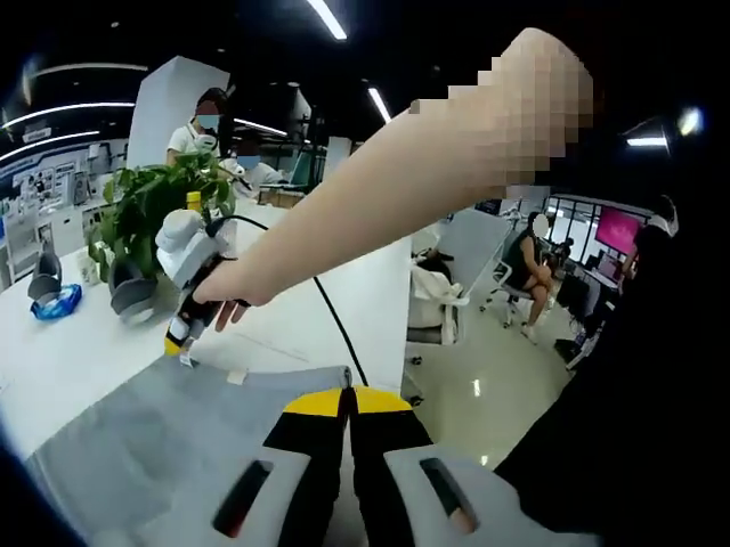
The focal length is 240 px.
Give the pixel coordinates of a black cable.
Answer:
(342, 333)

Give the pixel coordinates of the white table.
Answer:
(69, 365)

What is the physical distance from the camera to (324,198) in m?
0.170

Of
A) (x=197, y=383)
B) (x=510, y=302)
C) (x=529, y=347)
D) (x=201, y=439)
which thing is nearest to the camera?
(x=201, y=439)

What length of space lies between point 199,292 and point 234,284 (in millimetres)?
52

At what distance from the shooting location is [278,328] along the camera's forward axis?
1.301ft

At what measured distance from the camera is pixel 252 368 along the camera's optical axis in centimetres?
30.0

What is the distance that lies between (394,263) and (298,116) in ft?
4.480

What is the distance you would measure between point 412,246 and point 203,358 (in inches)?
40.95

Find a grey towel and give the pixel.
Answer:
(148, 433)

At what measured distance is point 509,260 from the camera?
2166mm

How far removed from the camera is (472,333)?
1.976 meters

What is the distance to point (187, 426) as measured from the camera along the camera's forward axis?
174 mm

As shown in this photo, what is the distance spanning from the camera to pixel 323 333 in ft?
1.343

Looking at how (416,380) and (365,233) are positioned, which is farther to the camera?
(416,380)

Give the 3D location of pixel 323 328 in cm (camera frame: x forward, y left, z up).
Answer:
(42.2, 6.0, -9.2)

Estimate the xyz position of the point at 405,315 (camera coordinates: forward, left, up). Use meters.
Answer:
(0.513, -0.105, -0.082)

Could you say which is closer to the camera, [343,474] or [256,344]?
[343,474]

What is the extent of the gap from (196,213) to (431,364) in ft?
5.418

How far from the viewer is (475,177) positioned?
0.135 m
